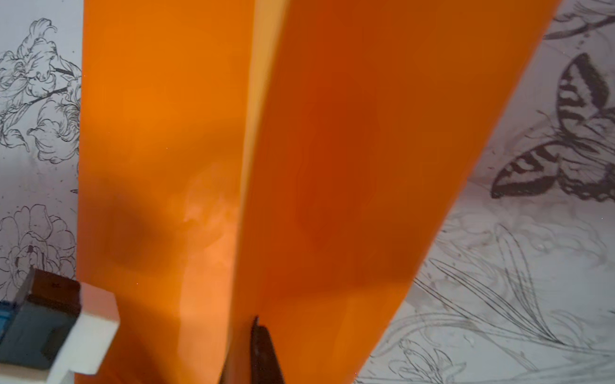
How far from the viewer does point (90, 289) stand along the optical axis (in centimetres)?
15.2

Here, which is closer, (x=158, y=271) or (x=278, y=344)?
(x=278, y=344)

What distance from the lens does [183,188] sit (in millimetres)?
215

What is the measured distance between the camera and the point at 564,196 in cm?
21.0

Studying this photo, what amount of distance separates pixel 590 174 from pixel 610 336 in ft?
0.261

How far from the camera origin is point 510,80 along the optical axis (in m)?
0.212

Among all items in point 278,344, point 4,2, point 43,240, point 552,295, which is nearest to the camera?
point 278,344

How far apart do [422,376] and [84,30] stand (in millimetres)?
322

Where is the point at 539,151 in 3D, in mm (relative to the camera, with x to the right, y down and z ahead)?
(131, -24, 212)

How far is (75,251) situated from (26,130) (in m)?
0.129

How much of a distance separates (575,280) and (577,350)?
34 millimetres

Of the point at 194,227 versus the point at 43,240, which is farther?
the point at 43,240

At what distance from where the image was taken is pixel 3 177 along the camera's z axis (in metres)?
0.262

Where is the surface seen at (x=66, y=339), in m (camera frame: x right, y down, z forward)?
(-0.110, 0.063, 0.132)

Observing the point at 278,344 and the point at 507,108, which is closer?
the point at 278,344

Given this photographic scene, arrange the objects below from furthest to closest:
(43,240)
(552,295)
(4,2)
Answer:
(4,2) → (43,240) → (552,295)

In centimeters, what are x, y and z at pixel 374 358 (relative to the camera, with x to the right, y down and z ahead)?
(3.8, 9.6, 21.7)

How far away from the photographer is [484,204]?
214 mm

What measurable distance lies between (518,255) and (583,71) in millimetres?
106

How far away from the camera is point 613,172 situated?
208 mm

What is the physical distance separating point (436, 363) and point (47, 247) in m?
0.311

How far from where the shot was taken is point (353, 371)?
20.9 centimetres

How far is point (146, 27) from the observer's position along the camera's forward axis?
20.6cm
